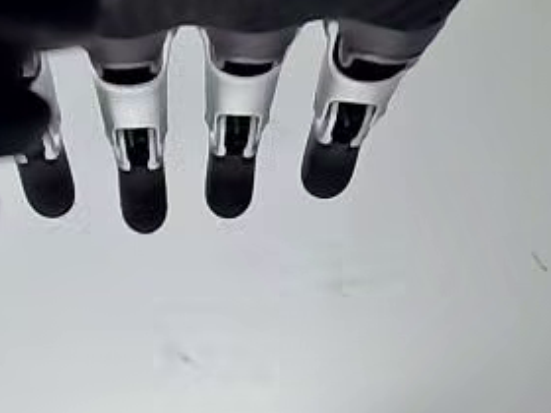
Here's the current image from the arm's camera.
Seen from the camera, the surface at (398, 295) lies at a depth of 22 inches.
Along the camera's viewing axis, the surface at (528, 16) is 20 inches out.
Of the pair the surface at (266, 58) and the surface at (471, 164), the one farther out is the surface at (471, 164).
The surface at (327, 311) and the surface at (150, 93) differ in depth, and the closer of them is the surface at (150, 93).
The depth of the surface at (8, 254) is 20 inches.
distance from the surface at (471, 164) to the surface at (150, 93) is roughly 17 inches
